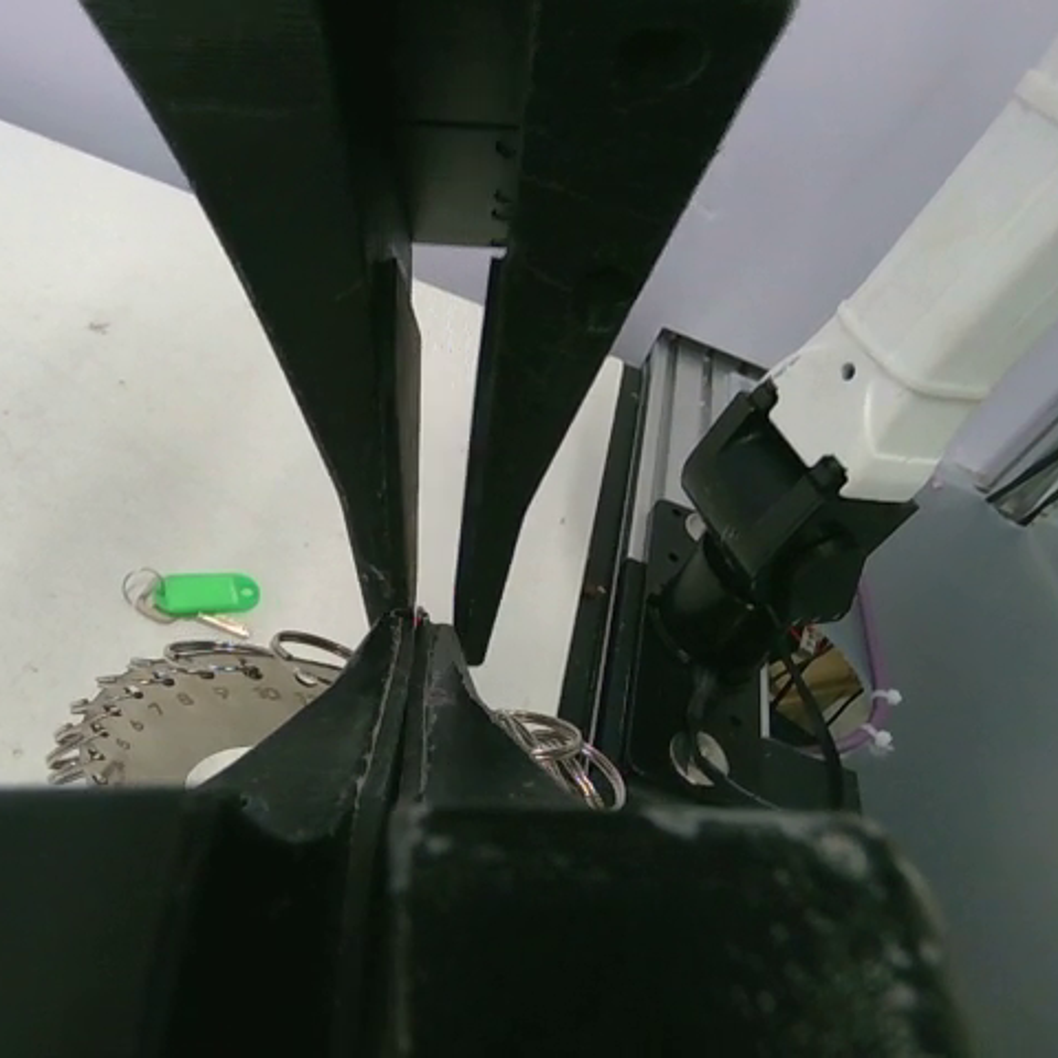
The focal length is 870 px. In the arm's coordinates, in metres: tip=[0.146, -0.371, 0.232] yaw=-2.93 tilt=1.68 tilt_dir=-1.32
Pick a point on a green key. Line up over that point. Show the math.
Green key: pixel (184, 594)
Spot straight below the gripper: (418, 638)
Offset right in the picture ≈ -0.066 m
Offset up in the picture ≈ 0.171 m
Picture right, in the arm's axes = (cos(yaw), sin(yaw)) = (cos(-2.93), sin(-2.93)) = (-0.978, -0.210)
Picture up, in the arm's axes = (-sin(yaw), cos(yaw)) = (0.210, -0.978)
Move = offset right × picture right + offset up × picture up = -0.066 × (-0.978, -0.210) + 0.171 × (0.210, -0.978) = (0.100, -0.153) m
Target = tip + move = (0.146, -0.371) + (0.100, -0.153) = (0.246, -0.524) m
Length of the move = √(0.100² + (-0.153)²) = 0.183 m
Lined up to begin with (within 0.02 m)? 0.183 ≥ 0.02, so no
